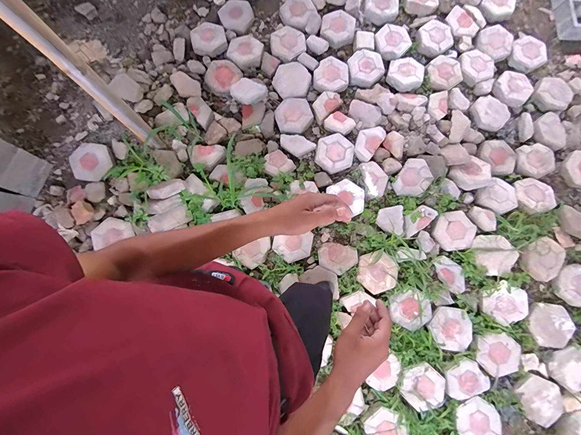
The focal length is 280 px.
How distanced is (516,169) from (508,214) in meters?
0.28

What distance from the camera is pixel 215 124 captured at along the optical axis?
5.206 ft

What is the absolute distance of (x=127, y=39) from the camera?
1644 mm

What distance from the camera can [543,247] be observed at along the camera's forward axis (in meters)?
1.33

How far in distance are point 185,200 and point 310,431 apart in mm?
1202

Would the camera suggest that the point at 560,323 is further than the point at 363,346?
Yes

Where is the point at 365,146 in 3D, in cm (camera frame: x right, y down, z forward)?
(41.0, -38.7, 152.9)

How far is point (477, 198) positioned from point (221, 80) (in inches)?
61.13

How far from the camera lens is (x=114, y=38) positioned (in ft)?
5.43

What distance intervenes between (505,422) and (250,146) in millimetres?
1847

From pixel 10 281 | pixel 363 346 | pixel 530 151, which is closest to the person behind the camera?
pixel 10 281

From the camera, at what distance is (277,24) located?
1703 millimetres

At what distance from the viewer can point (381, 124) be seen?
156.5cm

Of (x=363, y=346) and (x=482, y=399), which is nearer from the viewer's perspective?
(x=363, y=346)

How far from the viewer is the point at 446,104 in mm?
1596

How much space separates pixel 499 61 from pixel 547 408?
185.1 centimetres

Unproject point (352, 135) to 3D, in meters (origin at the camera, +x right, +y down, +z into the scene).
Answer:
(0.350, -0.462, 1.588)

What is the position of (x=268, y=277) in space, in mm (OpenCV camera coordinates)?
(-111, 309, 1436)

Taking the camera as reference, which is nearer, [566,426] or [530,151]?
[566,426]

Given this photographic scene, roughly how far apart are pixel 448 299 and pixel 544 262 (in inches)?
18.41

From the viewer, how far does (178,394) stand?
20.7cm

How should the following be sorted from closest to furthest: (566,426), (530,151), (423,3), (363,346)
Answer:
1. (363,346)
2. (566,426)
3. (530,151)
4. (423,3)

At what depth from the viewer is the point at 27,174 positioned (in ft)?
4.59
